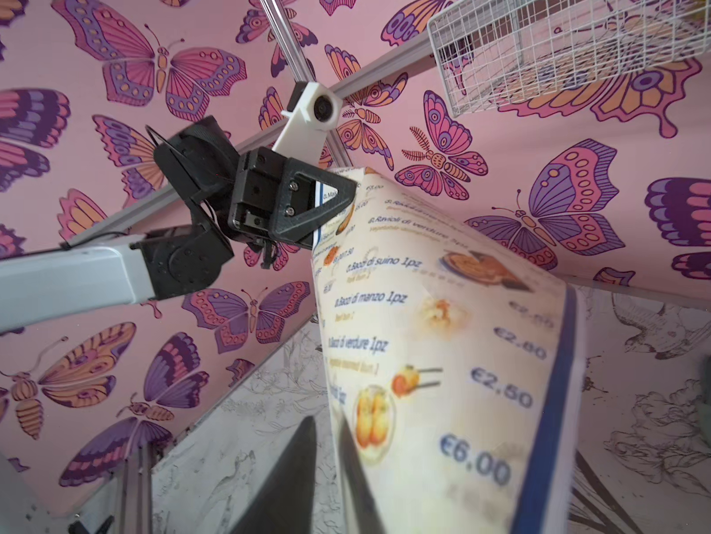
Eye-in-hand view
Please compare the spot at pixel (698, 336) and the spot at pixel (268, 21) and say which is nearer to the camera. Looks like the spot at pixel (698, 336).
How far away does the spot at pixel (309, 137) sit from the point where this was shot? Maybe 28.9 cm.
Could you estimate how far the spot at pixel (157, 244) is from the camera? It's about 29.6 cm away.
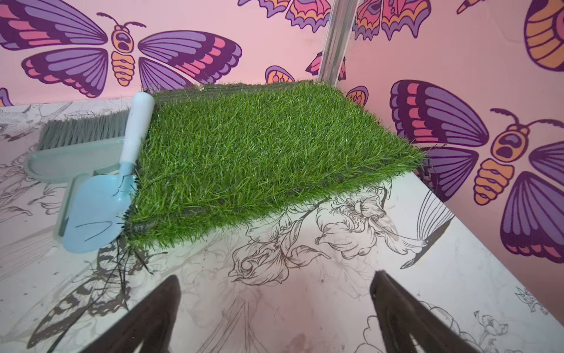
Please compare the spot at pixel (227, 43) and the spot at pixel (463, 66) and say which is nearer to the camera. Looks like the spot at pixel (463, 66).
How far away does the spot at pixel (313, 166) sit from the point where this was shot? Maybe 22.4 cm.
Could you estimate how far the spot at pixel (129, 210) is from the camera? It's about 16.8 cm away.
